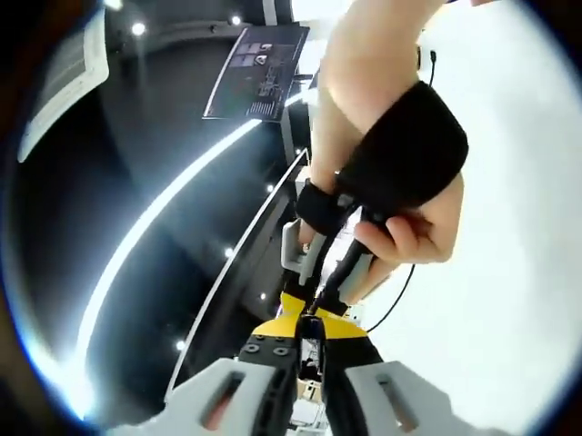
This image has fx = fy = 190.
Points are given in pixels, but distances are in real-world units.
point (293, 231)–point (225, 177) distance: 9.7 feet
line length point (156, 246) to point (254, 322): 10.3 feet
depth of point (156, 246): 5.8 feet
